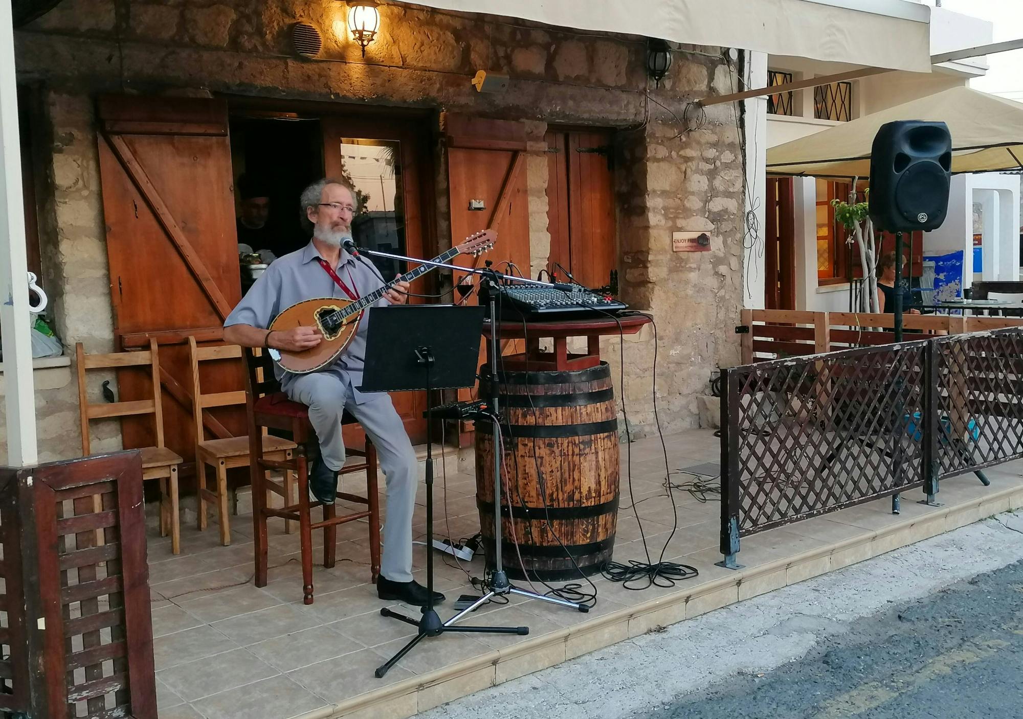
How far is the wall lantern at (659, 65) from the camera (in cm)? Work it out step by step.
Edge pixels: (659, 38), (657, 86)
True span ~ 35.1 cm
Span in the image = sqrt((659 - 657)**2 + (86 - 38)**2) = 48 px
Focal length ~ 910 px
Depth = focal length * true span / span in the image = 910 * 35.1 / 48 = 665.4 cm
